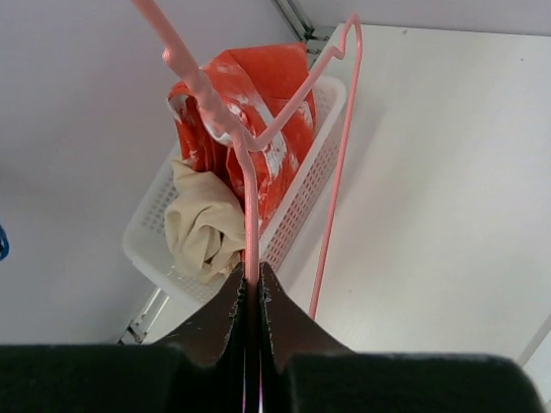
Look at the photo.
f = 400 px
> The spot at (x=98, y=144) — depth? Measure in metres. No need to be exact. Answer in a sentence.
Along the camera's viewing axis, the spot at (x=98, y=144) is 0.59 m out.
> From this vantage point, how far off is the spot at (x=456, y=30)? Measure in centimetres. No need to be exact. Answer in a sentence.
The z-distance from the camera to the spot at (x=456, y=30) is 58 cm.
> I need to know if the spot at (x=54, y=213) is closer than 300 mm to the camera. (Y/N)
N.
